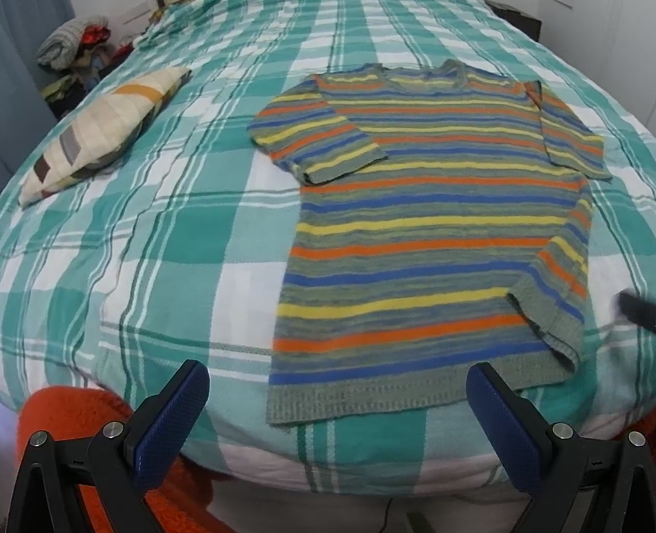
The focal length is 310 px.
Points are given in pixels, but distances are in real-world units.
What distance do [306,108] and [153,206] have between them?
0.809 ft

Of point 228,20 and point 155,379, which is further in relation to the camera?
point 228,20

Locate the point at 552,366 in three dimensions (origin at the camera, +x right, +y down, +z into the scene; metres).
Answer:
(0.185, 0.081, 0.196)

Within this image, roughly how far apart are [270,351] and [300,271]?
7.2 cm

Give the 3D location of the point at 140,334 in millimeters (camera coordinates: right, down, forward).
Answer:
(-175, 62, 245)

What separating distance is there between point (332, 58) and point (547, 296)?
584 mm

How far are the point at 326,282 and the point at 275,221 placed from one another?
8.9 cm

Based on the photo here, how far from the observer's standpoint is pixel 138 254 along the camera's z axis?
296 mm

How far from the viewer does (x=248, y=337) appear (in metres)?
0.242

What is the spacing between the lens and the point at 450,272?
24.7 centimetres

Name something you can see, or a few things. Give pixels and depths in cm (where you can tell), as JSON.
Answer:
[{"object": "orange rug", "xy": [69, 420]}, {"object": "patchwork pillow", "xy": [99, 129], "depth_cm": 40.1}, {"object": "striped knit sweater", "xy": [420, 244], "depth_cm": 26.4}]

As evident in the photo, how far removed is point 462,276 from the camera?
243 mm

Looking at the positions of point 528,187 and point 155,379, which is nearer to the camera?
point 155,379

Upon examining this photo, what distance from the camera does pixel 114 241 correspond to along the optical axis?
317 mm

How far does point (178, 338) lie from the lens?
0.243 meters

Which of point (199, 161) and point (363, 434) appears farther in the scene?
point (199, 161)

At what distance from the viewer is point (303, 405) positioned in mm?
216

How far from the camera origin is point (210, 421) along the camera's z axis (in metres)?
0.225
